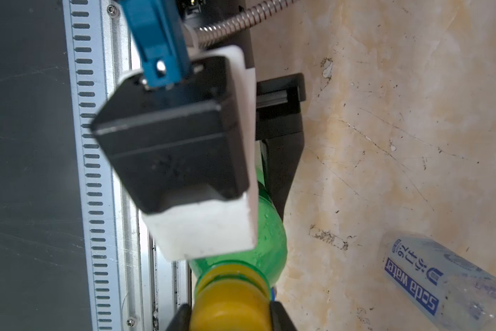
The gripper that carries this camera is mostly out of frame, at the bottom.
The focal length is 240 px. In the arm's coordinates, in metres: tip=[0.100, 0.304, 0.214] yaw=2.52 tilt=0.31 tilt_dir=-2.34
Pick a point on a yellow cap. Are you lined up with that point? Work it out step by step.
Yellow cap: at (230, 318)
Spot straight below the gripper: (232, 320)
Error right in the picture ≈ -0.002 m
Error up in the picture ≈ 0.011 m
Picture right, in the arm's axes = (cos(yaw), sin(yaw)) = (cos(2.52), sin(2.52)) = (-0.813, 0.582)
Picture up, in the arm's axes = (-sin(yaw), cos(yaw)) = (-0.582, -0.813)
Move = error right × picture right + error up × picture up = -0.002 × (-0.813, 0.582) + 0.011 × (-0.582, -0.813) = (-0.005, -0.010) m
Target = tip + move = (0.100, 0.304) + (-0.005, -0.010) = (0.095, 0.294) m
Length of the move = √((-0.005)² + (-0.010)²) = 0.011 m
Lined up (within 0.02 m)? 0.011 < 0.02, so yes
